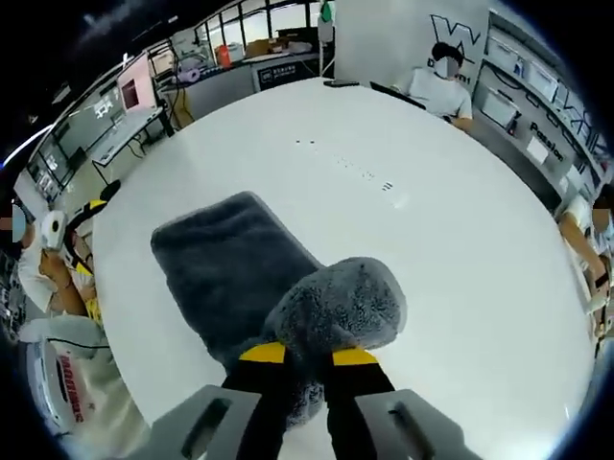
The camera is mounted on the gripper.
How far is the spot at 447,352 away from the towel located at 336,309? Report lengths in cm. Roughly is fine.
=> 23 centimetres
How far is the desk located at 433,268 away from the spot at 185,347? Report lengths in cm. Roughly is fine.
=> 37 centimetres
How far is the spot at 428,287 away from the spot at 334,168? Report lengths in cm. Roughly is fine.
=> 27 centimetres
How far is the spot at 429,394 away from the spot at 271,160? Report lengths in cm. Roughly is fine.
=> 48 centimetres
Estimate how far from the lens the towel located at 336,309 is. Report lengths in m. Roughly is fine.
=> 0.10 metres
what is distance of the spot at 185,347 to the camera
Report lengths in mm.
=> 214 millimetres
